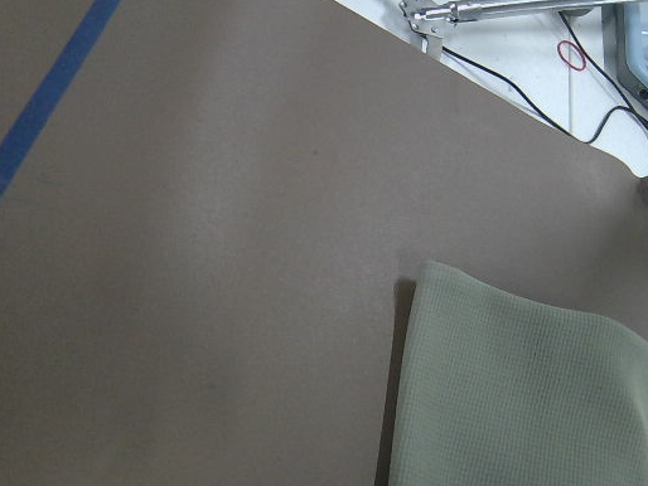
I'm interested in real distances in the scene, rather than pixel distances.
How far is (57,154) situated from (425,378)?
191 millimetres

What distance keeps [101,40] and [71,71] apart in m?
0.024

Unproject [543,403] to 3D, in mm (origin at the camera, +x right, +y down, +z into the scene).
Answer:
(116, 85, 305)

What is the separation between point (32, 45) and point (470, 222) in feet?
0.780

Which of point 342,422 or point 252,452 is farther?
point 342,422

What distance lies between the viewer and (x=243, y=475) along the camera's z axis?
0.223 metres

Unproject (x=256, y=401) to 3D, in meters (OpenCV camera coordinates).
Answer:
(-0.028, 0.065, 0.238)

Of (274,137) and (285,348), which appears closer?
(285,348)

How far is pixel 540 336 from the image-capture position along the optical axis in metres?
0.322

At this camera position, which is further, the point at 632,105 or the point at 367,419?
the point at 632,105

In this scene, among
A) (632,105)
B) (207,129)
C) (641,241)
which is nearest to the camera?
(207,129)

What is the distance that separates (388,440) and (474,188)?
16.5cm

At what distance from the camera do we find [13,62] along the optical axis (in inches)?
9.98

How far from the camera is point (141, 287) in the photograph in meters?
0.237

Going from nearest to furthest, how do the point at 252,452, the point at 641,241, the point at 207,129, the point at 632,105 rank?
the point at 252,452, the point at 207,129, the point at 641,241, the point at 632,105

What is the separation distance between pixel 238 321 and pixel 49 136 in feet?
0.361

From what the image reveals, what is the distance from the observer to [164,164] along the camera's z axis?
0.265 m

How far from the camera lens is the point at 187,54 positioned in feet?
0.973

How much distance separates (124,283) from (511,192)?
0.241 metres

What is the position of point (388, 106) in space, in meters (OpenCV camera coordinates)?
(0.038, -0.080, 0.347)

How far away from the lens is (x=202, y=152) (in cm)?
27.6

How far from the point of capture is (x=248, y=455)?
0.746 ft

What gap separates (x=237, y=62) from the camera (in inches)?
12.18
